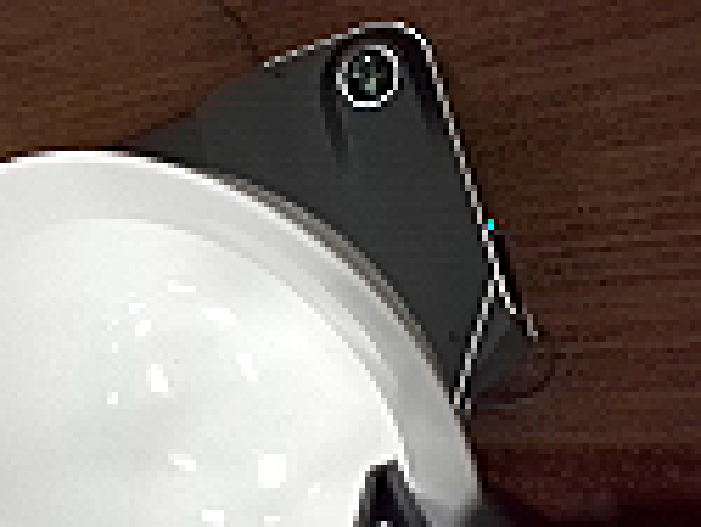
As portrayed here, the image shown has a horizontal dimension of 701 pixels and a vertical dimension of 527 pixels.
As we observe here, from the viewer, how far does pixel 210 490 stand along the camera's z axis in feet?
0.52

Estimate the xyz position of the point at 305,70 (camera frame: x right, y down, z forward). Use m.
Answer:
(-0.040, -0.175, 0.456)

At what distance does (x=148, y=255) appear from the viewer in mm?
151

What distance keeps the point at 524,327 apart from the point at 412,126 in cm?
20.1

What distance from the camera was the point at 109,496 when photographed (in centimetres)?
15.9

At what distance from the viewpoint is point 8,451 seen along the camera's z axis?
160 mm

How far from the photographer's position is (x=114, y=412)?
0.16 m

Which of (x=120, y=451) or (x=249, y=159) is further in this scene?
(x=249, y=159)

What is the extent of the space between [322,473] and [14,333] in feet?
0.34

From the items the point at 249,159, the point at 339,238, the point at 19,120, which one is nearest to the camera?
the point at 339,238

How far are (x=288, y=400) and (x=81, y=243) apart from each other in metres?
0.08

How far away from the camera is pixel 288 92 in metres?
0.46

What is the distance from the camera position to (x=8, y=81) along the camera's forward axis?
2.674 ft

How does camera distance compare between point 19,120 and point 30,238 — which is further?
point 19,120

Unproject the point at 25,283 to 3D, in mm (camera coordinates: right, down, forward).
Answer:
(-98, 6, 153)

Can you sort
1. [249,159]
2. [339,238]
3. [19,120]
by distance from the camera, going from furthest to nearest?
[19,120]
[249,159]
[339,238]

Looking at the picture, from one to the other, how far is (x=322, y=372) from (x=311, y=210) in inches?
12.33

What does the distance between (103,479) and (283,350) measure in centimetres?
7.3

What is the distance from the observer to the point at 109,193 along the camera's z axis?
140mm

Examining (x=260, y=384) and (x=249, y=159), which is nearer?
(x=260, y=384)

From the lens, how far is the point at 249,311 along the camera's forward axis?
0.496ft

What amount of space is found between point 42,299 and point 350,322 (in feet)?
0.32

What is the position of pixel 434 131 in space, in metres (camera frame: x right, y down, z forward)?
(0.071, -0.112, 0.430)
